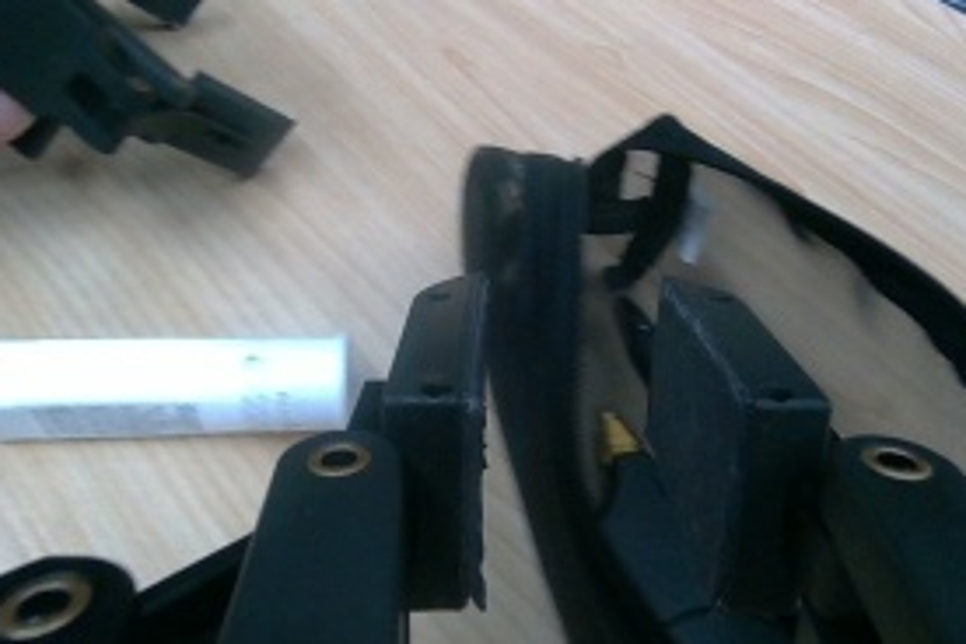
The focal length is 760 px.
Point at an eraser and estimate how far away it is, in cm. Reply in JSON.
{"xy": [50, 386], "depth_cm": 18.0}
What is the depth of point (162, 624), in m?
0.063
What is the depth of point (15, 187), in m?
0.243
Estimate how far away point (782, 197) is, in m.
0.172
